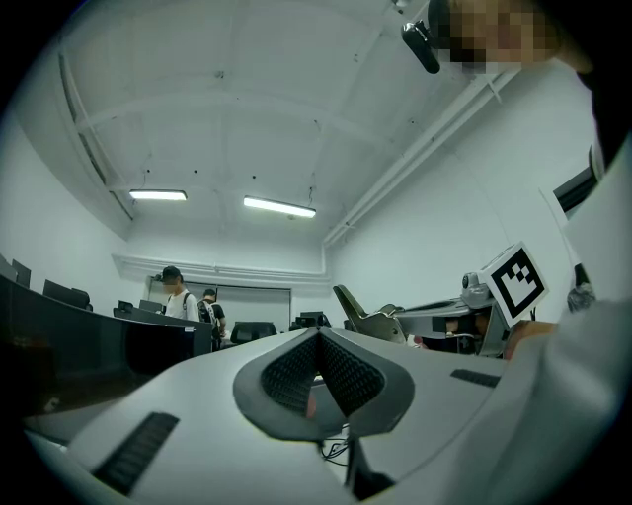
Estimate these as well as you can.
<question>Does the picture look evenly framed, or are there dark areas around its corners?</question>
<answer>The corners are dark, as if seen through a round wide-angle lens.</answer>
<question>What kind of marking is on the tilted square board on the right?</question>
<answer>It has a black-and-white blocky square pattern, like a fiducial marker.</answer>
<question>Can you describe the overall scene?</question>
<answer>This is a wide-angle view of a white-walled indoor room with desks, monitors and chairs. Two people wearing caps are in the background, and another person with a blurred face is close to the camera at the upper right. A pale gripper-like device with a dark textured centre fills the foreground.</answer>
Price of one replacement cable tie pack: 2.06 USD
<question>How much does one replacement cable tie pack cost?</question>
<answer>2.06 USD</answer>
<question>Order the spot at pixel x=257, y=144 and the spot at pixel x=312, y=201 by distance to the camera: which is closest? Answer in a sentence.</question>
<answer>The spot at pixel x=257, y=144 is nearer.</answer>
<question>I want the one farther from the camera, the spot at pixel x=295, y=312 or the spot at pixel x=179, y=312. Answer in a sentence.</question>
<answer>I think the spot at pixel x=295, y=312.</answer>
<question>is the ceiling lights at x=280, y=207 closer than 20 ft to the camera</question>
<answer>Yep</answer>
